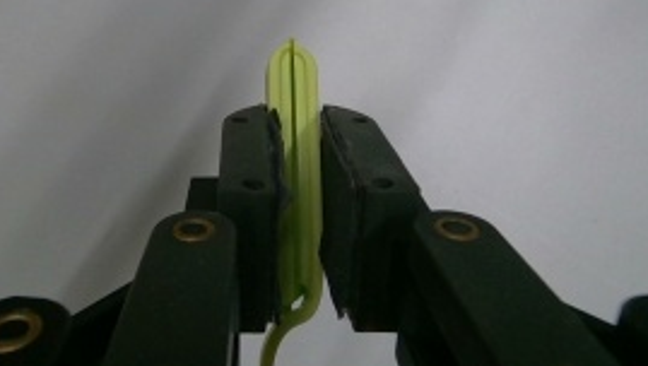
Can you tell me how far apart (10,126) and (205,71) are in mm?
62

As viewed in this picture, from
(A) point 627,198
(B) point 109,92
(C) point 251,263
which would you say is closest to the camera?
(C) point 251,263

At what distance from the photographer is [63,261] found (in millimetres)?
144

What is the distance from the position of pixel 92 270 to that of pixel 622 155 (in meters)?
0.17

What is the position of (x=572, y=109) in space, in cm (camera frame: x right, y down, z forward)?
(7.9, -2.4, 17.8)

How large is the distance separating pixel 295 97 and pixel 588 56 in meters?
0.13

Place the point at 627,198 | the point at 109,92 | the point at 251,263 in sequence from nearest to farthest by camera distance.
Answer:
the point at 251,263 → the point at 109,92 → the point at 627,198

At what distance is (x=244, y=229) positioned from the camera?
8.0 cm

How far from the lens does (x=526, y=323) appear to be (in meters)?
0.06

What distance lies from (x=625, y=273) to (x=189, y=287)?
15.2 centimetres

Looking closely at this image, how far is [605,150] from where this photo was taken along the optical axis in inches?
6.98

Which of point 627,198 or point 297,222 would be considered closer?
point 297,222

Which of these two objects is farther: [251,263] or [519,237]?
[519,237]

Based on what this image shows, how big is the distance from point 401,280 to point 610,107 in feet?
0.43

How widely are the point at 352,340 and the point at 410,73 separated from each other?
8.5 centimetres

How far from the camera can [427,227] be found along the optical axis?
78mm

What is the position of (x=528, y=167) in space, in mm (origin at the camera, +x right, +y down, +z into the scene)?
(63, -5, 172)

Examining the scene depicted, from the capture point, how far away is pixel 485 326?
2.35 inches

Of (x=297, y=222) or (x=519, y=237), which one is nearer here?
(x=297, y=222)

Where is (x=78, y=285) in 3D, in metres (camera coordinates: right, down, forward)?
(-0.070, 0.029, 0.144)

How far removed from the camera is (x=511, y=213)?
16.9 centimetres

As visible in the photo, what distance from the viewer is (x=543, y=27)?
0.599ft

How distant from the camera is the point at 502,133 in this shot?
6.82 inches
